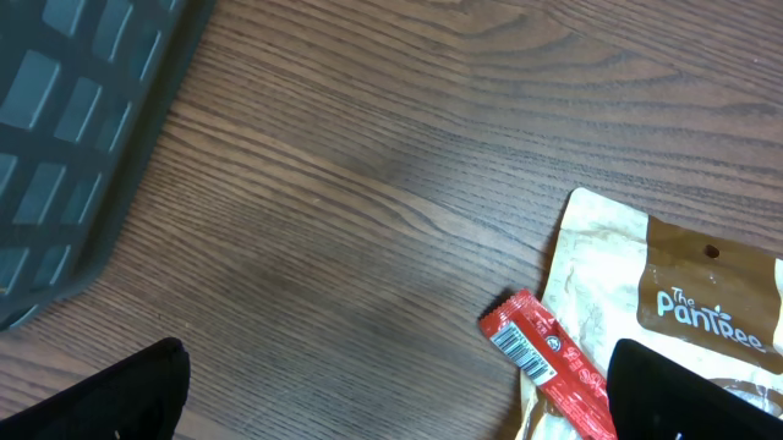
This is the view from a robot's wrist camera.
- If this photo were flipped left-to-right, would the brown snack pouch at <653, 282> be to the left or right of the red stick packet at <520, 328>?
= left
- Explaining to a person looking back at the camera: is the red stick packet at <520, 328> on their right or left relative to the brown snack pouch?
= right
